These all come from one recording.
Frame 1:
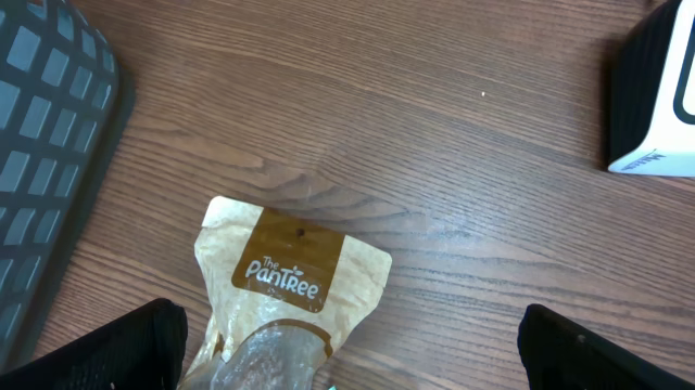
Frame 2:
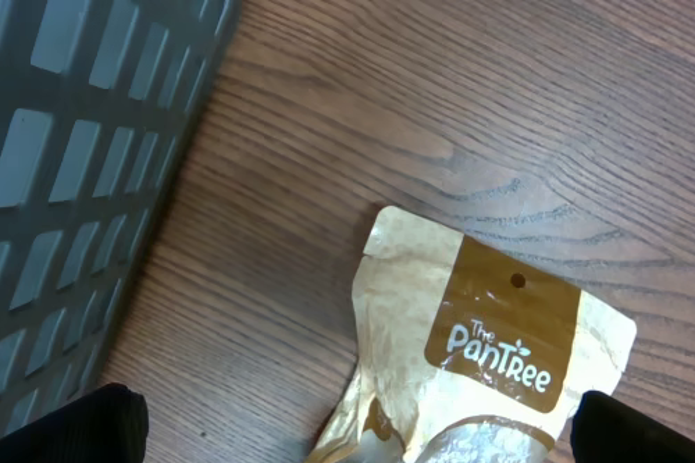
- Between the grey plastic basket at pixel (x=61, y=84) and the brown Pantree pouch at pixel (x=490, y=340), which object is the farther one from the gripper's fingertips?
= brown Pantree pouch
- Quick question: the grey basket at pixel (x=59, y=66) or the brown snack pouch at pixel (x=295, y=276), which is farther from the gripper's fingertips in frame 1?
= grey basket
